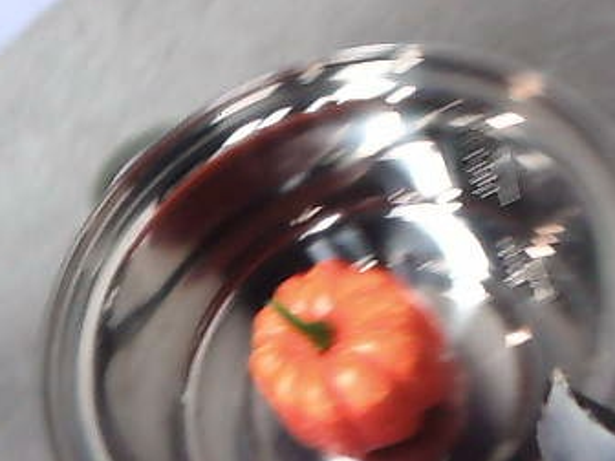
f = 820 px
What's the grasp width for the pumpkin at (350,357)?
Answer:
81 millimeters
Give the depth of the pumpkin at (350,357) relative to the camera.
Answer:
313 millimeters
